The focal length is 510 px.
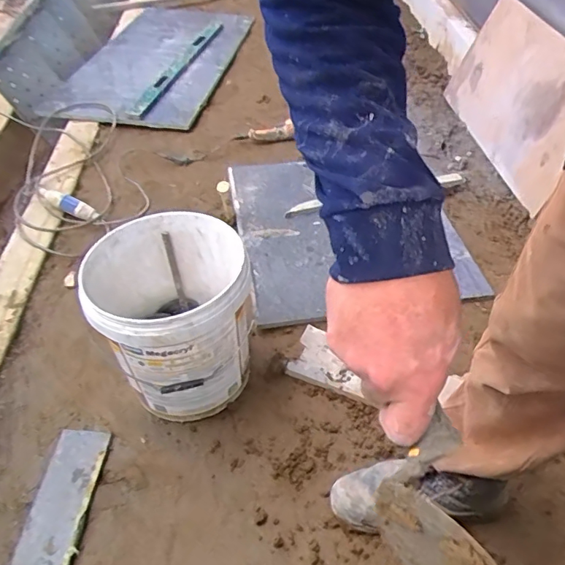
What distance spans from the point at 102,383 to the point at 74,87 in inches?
51.65

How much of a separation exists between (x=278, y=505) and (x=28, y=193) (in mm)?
1135

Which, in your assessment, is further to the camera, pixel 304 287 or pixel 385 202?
pixel 304 287

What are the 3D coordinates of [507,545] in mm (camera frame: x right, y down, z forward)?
(389, 454, 873)

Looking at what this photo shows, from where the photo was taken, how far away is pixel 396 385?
30.1 cm

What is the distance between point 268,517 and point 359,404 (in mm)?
278

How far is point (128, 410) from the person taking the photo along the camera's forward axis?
1049mm

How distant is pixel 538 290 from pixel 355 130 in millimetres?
384

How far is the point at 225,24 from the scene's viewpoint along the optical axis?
7.446ft

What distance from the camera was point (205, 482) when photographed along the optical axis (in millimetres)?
942

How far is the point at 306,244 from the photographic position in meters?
1.32

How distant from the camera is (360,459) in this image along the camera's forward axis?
950mm

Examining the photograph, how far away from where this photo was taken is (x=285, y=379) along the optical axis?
42.22 inches

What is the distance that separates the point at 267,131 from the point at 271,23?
4.538ft

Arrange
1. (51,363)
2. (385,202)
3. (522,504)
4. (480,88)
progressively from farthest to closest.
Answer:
(480,88)
(51,363)
(522,504)
(385,202)

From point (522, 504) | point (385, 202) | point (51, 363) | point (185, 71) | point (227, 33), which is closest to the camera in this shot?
point (385, 202)

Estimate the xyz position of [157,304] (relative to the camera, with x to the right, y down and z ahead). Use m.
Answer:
(-0.270, 0.048, 1.089)

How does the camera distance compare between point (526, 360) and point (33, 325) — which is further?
point (33, 325)

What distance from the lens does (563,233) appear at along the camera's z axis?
53.4 cm

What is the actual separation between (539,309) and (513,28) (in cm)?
137.8

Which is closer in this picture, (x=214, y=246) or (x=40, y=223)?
(x=214, y=246)

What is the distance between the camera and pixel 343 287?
314 mm

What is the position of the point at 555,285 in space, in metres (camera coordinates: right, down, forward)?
(0.299, 0.003, 0.554)
